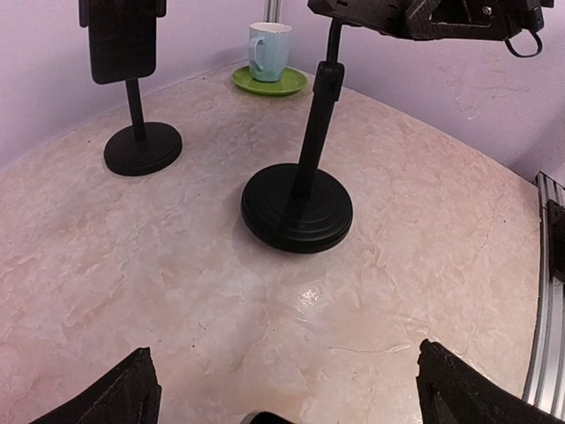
How far does the TCP still need to travel forward to reach the level of the stand @ [297, 208], in inches? Roughly is fine. Number only.
9
Say whether the arm needs to shift left or right to align with the stand @ [297, 208].
right
